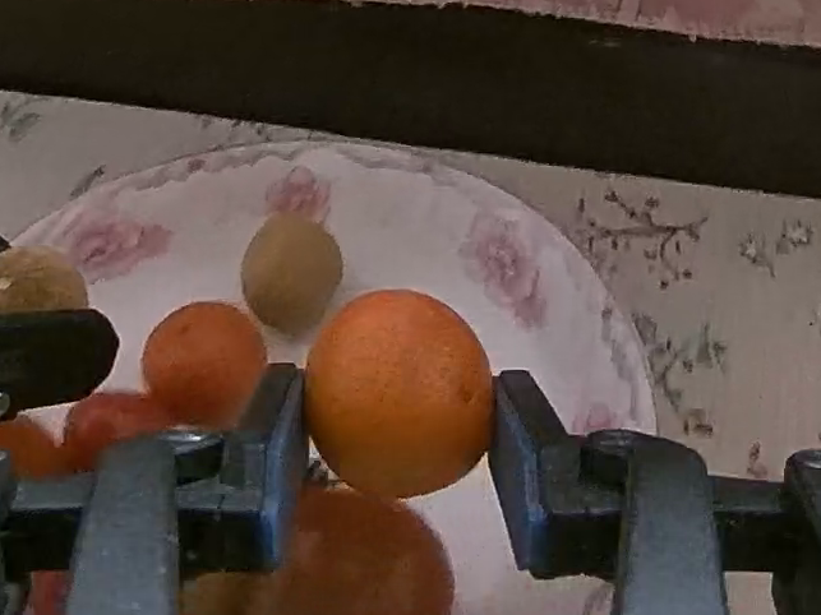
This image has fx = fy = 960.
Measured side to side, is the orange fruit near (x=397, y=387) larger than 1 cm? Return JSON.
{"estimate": true}
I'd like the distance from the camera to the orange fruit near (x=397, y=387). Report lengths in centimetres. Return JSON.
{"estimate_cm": 13.1}
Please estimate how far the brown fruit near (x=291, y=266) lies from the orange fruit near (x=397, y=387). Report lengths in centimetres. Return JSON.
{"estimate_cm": 11.7}
